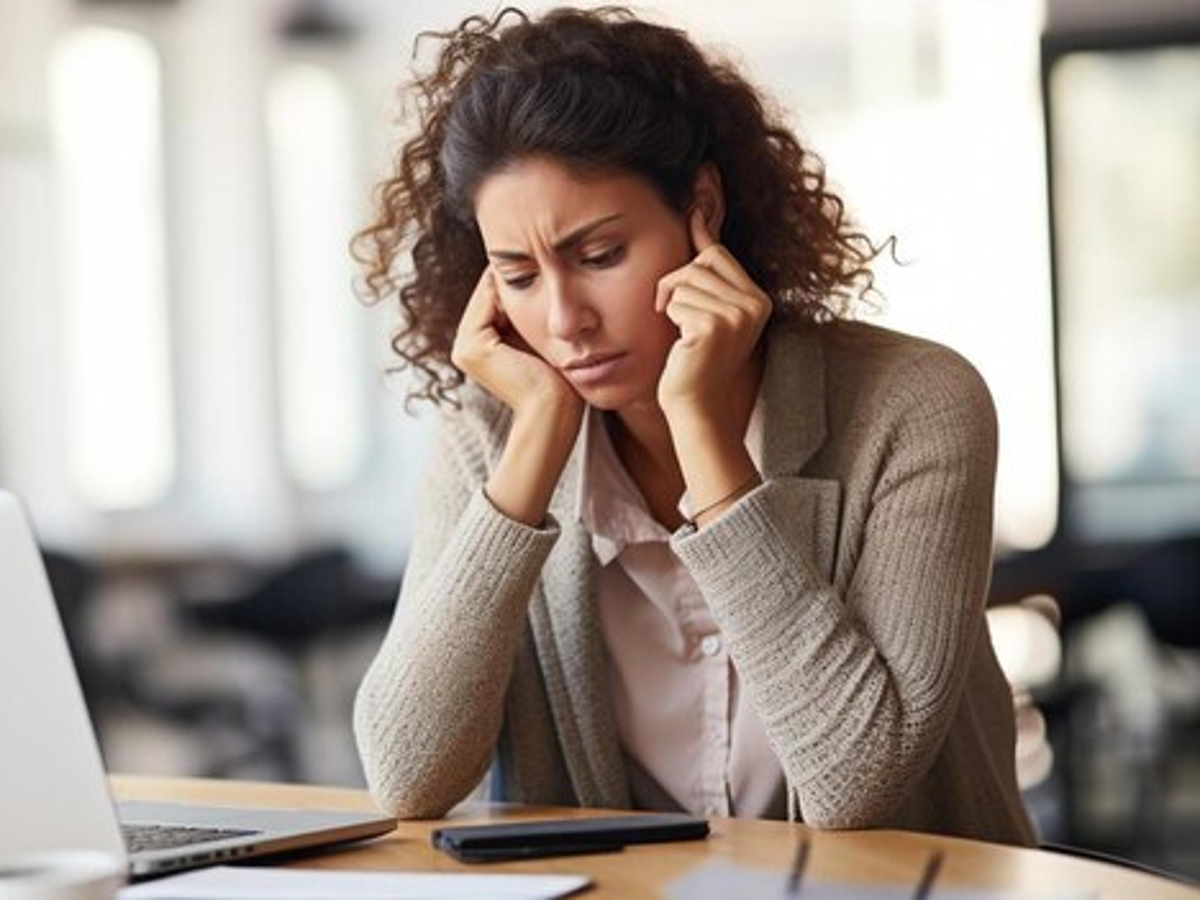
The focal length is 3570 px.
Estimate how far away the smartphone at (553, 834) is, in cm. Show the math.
Edge pixels: (434, 847), (710, 827)
Actual size across the view ≈ 15.0 cm
Size in pixels = √((710 − 434)² + (847 − 827)²) = 277 px
Distance = focal length × actual size / size in pixels = 3570 × 15.0 / 277 = 193.3 cm
